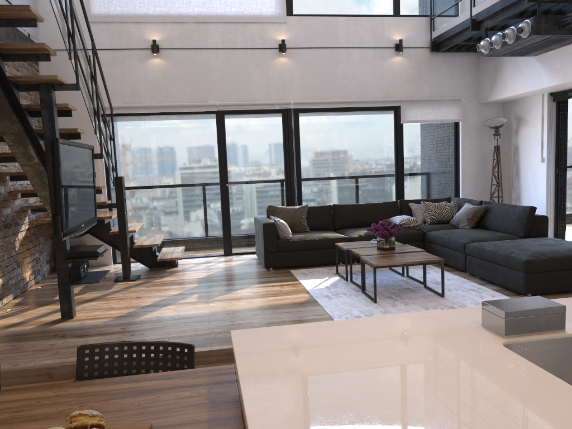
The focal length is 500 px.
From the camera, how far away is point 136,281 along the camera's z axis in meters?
5.70

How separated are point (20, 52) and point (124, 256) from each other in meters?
2.60

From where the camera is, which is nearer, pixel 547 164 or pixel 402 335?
pixel 402 335

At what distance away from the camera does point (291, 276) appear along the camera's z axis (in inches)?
219

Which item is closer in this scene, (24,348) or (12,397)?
(12,397)

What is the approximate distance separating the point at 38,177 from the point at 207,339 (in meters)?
2.43

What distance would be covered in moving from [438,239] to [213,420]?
4.94m

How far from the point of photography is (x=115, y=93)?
6588 mm

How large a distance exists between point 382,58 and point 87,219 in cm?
477

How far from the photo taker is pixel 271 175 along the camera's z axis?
23.4 feet

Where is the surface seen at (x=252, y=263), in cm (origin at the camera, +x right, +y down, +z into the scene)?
(-43, 54, 642)

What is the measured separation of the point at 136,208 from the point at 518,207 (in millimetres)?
4850

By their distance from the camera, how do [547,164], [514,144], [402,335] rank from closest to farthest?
[402,335]
[547,164]
[514,144]

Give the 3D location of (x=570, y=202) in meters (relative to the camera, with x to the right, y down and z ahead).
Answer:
(5.25, -0.36, 9.15)

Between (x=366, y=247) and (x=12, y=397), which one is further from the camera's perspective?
(x=366, y=247)

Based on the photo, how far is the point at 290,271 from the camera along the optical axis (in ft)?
19.2

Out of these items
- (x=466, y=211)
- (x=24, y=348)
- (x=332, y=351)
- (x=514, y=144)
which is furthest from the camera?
(x=514, y=144)

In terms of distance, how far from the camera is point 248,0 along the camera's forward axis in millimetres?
6742

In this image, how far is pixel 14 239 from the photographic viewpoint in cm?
521

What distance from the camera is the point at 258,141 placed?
23.1 feet

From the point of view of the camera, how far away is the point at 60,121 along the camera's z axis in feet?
21.3

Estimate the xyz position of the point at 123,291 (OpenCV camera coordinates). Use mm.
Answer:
(-1717, 732, 5240)

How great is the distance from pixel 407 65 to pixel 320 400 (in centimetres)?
688
